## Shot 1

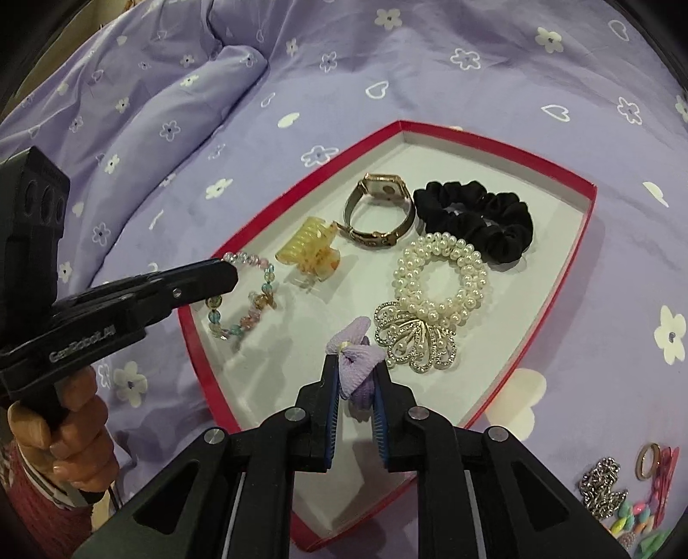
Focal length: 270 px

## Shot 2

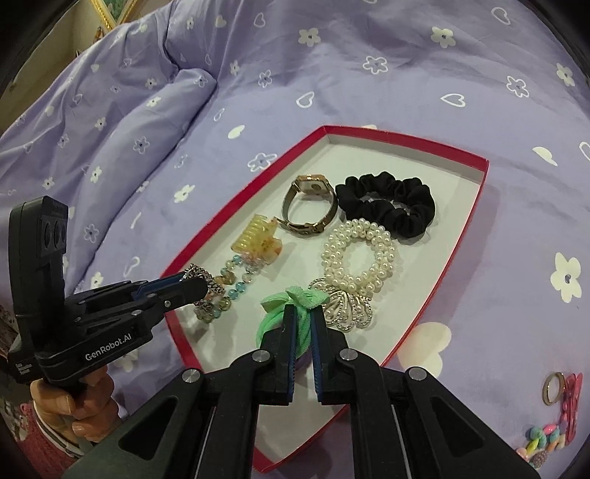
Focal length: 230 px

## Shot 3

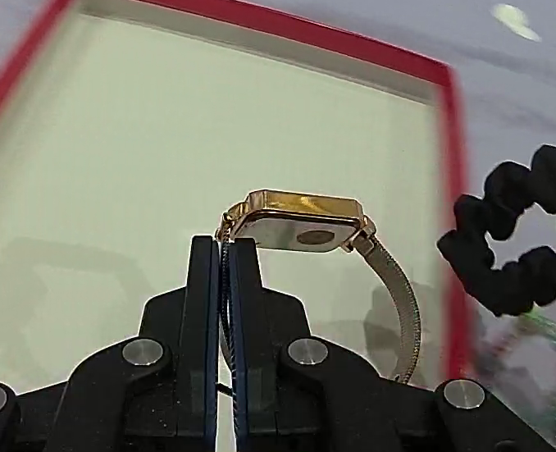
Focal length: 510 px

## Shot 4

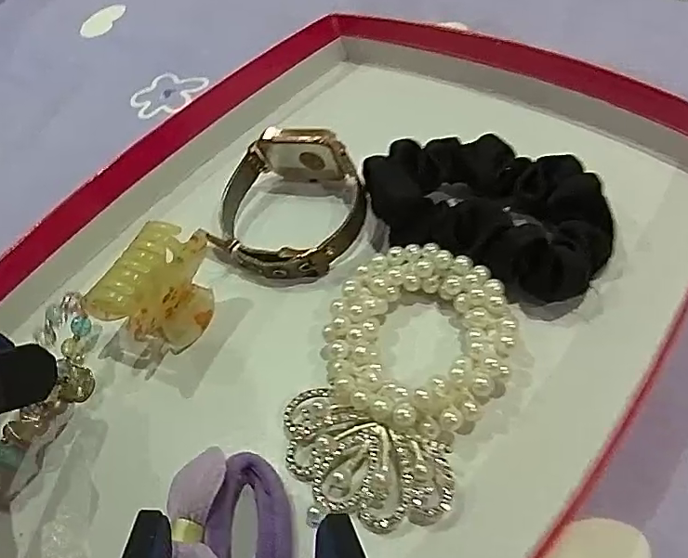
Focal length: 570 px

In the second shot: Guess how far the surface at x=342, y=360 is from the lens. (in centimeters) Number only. 7.4
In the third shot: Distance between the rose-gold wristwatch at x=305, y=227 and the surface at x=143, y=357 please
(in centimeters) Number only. 5.8
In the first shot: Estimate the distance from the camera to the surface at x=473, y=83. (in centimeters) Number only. 22.5
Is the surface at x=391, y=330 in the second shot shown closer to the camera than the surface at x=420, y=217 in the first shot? Yes.
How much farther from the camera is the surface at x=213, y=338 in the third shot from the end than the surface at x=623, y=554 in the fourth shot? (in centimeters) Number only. 6.2
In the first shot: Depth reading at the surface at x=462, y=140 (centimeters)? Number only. 20.2
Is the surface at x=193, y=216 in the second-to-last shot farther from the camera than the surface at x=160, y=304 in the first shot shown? Yes.
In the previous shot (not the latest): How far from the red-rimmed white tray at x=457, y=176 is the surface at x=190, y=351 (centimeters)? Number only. 17.8
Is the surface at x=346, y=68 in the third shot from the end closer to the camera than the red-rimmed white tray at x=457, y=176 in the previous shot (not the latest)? No.
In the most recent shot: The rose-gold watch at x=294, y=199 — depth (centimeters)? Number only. 22.6
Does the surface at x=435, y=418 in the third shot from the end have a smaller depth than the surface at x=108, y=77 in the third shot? Yes.
